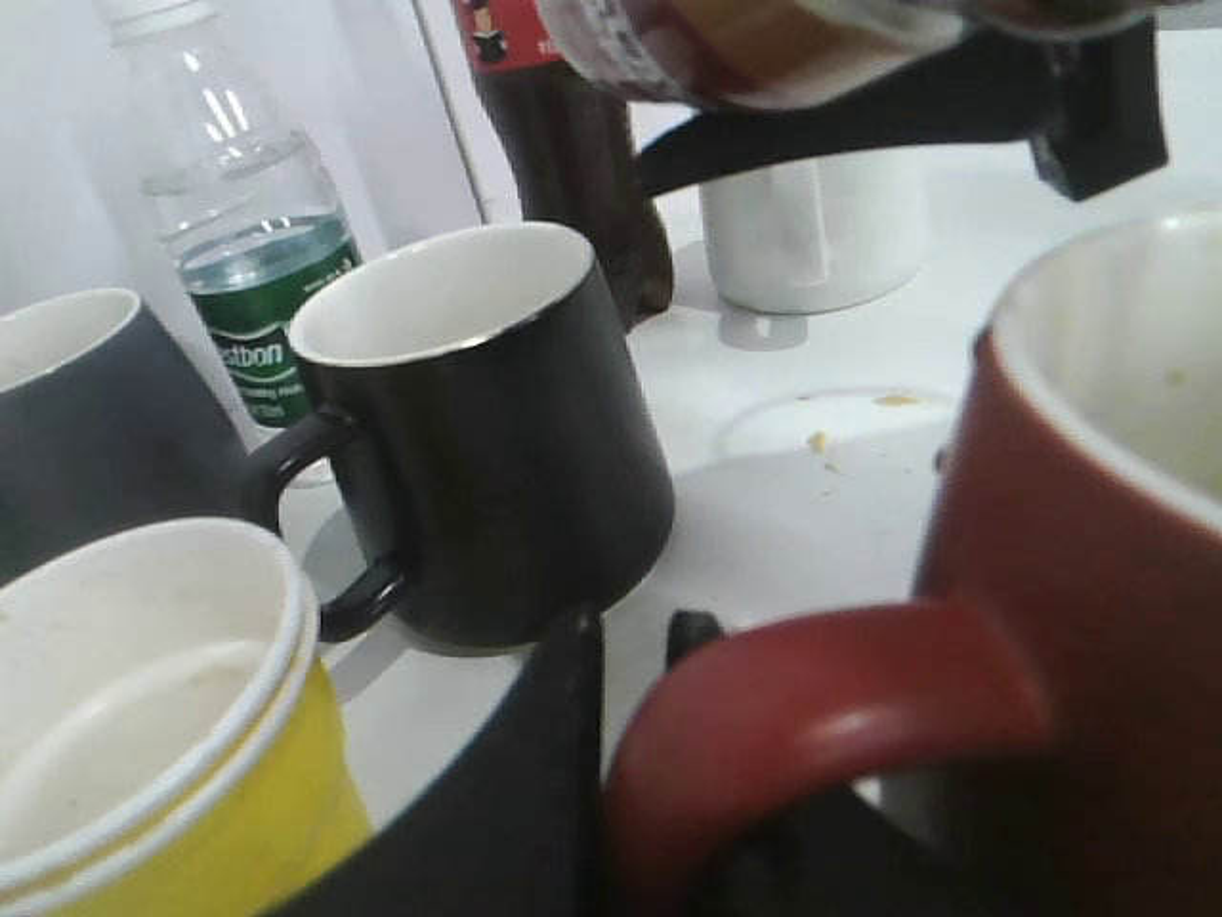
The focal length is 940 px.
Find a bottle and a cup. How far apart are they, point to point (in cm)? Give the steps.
Bottle: pixel (566, 134), depth ≈ 32.7 cm
Cup: pixel (482, 425), depth ≈ 20.9 cm
Difference across the image ≈ 10.2 cm
Depth difference = 32.7 - 20.9 = 11.8 cm
Total distance = √(difference across the image² + depth difference²) = √(10.2² + 11.8²) = 15.6 cm
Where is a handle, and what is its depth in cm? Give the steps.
Pixel: (787, 711)
Opposite edges: (607, 817), (1004, 638)
Size in pixels = √((1004 - 607)² + (817 - 638)²) = 435 px
Physical size ≈ 3.4 cm
Depth = focal length · physical size / size in pixels = 940 · 3.4 / 435 = 7.3 cm
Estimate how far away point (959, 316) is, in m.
0.326
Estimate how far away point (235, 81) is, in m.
0.285
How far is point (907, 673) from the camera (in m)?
0.070
